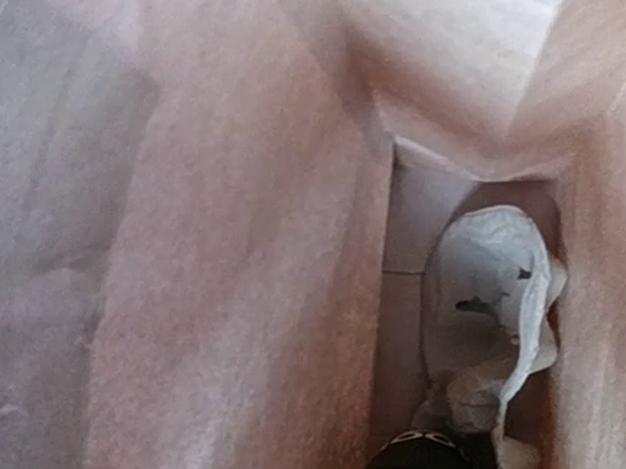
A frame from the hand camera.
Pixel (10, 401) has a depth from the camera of 6.9 centimeters.
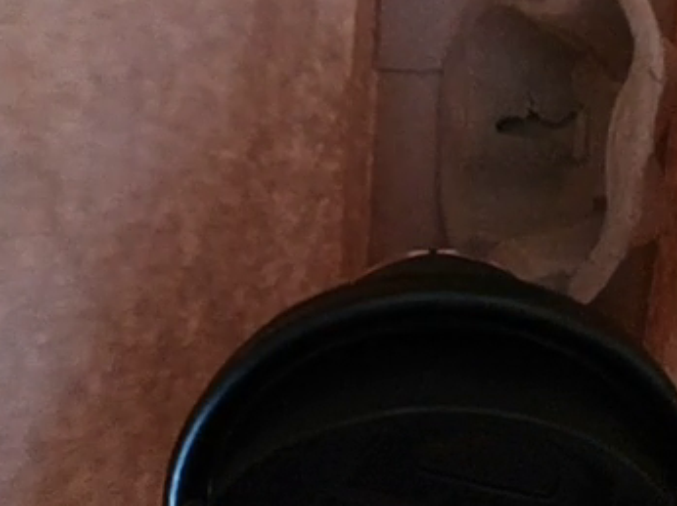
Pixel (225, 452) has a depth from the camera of 9.1 centimeters.
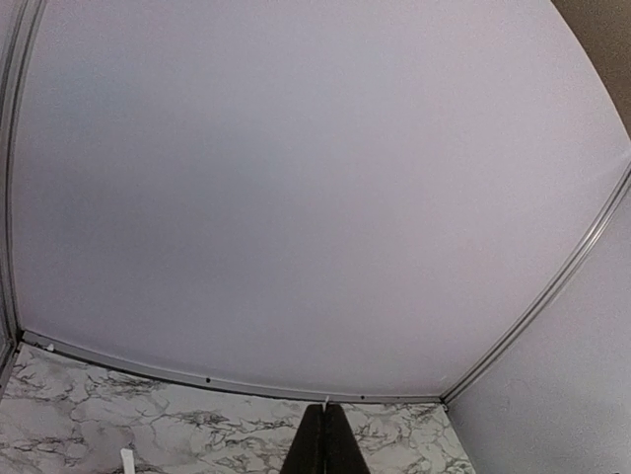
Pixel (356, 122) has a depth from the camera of 43.6 centimeters.
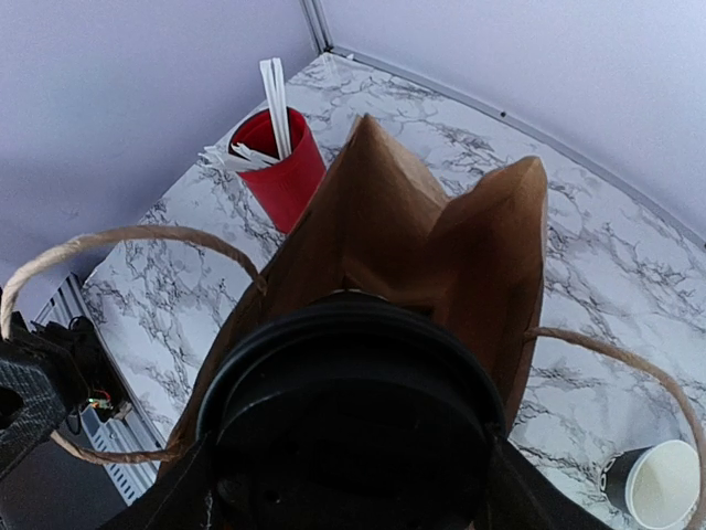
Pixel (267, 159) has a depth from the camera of 39.0 centimeters.
